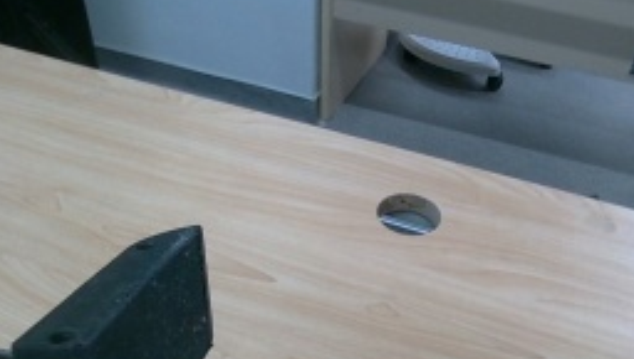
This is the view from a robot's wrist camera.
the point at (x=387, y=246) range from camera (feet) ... 1.3
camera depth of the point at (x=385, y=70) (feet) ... 6.4
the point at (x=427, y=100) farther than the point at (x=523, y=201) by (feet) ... 4.5
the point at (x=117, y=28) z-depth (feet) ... 5.9
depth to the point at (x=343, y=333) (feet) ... 1.1
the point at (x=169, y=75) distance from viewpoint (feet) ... 5.9
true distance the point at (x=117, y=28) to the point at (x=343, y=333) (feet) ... 5.6
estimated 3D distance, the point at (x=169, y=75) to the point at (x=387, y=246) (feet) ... 5.1
